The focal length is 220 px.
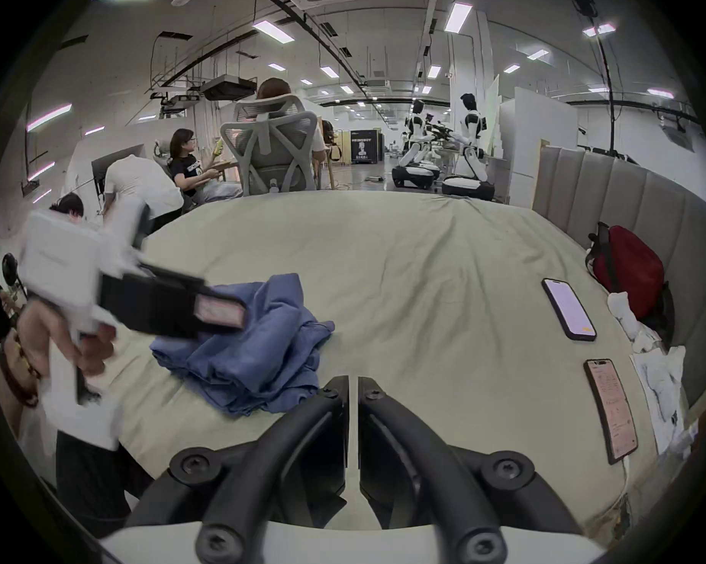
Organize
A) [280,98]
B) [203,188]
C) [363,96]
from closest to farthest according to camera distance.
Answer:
1. [280,98]
2. [203,188]
3. [363,96]

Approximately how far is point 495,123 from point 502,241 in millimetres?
3384

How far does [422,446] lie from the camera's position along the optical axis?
0.053 m

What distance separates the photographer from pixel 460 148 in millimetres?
2274

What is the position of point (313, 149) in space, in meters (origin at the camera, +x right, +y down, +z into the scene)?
(-0.231, -0.770, 1.097)

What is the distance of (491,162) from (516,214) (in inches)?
110.85

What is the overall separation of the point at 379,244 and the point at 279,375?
1.195 ft

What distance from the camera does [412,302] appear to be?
317 millimetres

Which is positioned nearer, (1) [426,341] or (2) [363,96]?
(1) [426,341]

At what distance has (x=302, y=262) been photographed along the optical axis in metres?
0.430

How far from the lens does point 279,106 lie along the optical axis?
2.575 feet

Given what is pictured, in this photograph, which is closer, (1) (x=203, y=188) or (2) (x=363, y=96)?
(1) (x=203, y=188)

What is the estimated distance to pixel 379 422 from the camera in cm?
6.8

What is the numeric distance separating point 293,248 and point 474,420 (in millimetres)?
467

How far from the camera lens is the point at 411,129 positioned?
9.396 ft

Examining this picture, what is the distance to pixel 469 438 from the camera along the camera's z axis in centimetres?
15.0

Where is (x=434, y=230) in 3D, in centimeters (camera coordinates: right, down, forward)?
(21.6, -13.7, 54.4)

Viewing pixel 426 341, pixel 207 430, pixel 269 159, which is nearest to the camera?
pixel 207 430

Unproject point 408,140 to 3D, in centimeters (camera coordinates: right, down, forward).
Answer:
(92.5, -236.5, 306.3)

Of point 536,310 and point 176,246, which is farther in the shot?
point 176,246

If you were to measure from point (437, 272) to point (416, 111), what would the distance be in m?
3.711

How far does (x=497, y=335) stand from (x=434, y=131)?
318.7 cm

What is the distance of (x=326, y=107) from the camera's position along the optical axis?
552.5 cm
